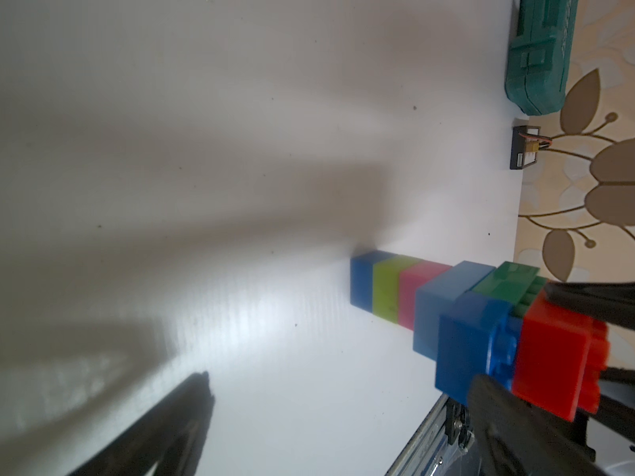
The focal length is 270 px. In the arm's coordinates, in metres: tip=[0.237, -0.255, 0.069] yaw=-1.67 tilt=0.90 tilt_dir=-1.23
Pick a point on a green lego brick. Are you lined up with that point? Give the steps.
Green lego brick: at (388, 268)
Where the gripper would land, going straight down: (257, 336)
Offset right in the picture: about 0.069 m
Offset up in the picture: about 0.024 m
Picture right, in the arm's axes = (cos(yaw), sin(yaw)) = (cos(-1.67), sin(-1.67)) = (-0.099, -0.995)
Picture up, in the arm's axes = (-sin(yaw), cos(yaw)) = (0.995, -0.099)
Move = offset right * picture right + offset up * picture up = 0.069 * (-0.099, -0.995) + 0.024 * (0.995, -0.099) = (0.017, -0.071) m
Target = tip + move = (0.237, -0.255) + (0.017, -0.071) = (0.254, -0.326) m
Length of the move = sqrt(0.017^2 + (-0.071)^2) = 0.073 m
Lined up (within 0.02 m)? 0.073 >= 0.02, so no
